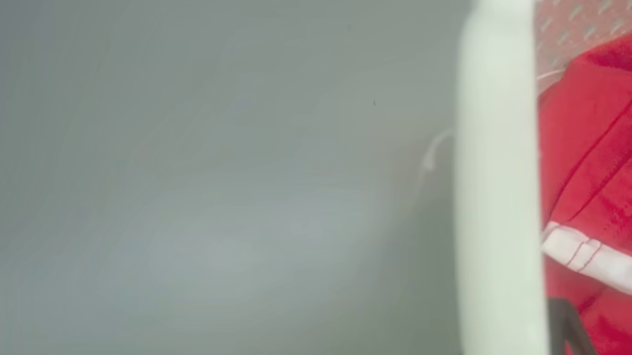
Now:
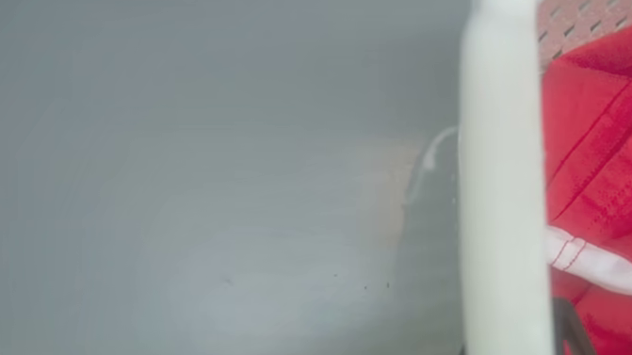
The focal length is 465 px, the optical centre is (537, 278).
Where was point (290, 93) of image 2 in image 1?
out of view
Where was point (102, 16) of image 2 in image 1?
out of view
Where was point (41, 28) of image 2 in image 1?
out of view
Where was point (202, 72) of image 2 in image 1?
out of view
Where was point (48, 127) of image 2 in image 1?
out of view
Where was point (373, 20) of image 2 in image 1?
out of view
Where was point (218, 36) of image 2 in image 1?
out of view
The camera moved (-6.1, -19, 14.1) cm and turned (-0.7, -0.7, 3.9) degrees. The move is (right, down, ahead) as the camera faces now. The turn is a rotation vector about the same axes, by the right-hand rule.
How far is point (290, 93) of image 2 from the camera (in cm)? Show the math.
In image 1: out of view, so can't triangulate
Depth by eye ~ 19.8 cm
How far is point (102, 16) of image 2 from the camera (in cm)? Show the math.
In image 1: out of view, so can't triangulate
Depth by eye ~ 17.6 cm
